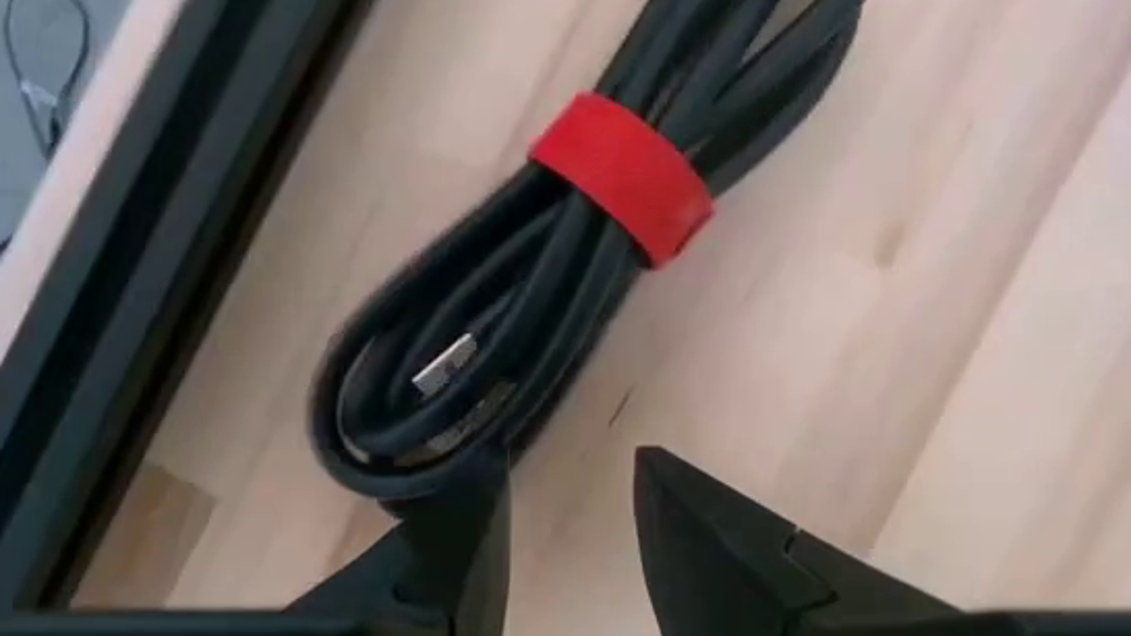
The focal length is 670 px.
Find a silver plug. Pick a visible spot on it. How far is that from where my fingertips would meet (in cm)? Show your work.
Where the fingertips would meet: pixel (577, 482), depth ≈ 11.0 cm
Silver plug: pixel (448, 367), depth ≈ 10.7 cm
Ahead = object depth − fingertip depth = 10.7 − 11.0 = -0.3 cm
Right of the fingertips ≈ -2.1 cm
Down from the fingertips ≈ -1.9 cm
Total distance = √(ahead² + right² + down²) = √((-0.3)² + (-2.1)² + (-1.9)²) = 2.8 cm
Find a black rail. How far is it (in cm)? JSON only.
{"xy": [158, 255], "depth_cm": 10.1}
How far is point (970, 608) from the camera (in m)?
0.119
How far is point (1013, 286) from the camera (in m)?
0.117
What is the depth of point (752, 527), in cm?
7.5
